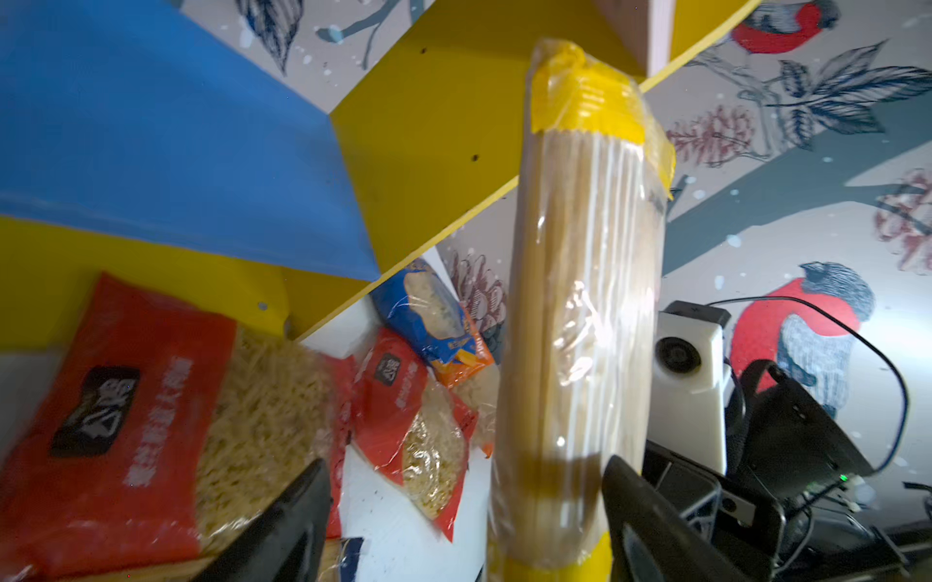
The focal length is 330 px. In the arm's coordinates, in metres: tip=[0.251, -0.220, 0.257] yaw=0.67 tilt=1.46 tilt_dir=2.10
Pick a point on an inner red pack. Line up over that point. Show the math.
Inner red pack: at (415, 423)
Where the gripper would land: (461, 473)
Offset right in the picture ≈ 0.181 m, after correcting for the viewing angle (in raw pixels, the point is left of the landing spot)
Offset up in the picture ≈ 0.180 m
Picture right, in the arm's axes = (cos(yaw), sin(yaw)) = (cos(0.67), sin(0.67)) = (0.784, 0.621)
Picture up, in the arm's axes = (-sin(yaw), cos(yaw)) = (-0.621, 0.784)
Move = offset right · picture right + offset up · picture up = 0.181 · (0.784, 0.621) + 0.180 · (-0.621, 0.784) = (0.030, 0.254) m
Goal = tip + move = (0.251, -0.220) + (0.030, 0.254) = (0.281, 0.034) m
Length of the move = √(0.030² + 0.254²) = 0.256 m
Lined up to begin with (within 0.02 m)? 0.256 ≥ 0.02, so no
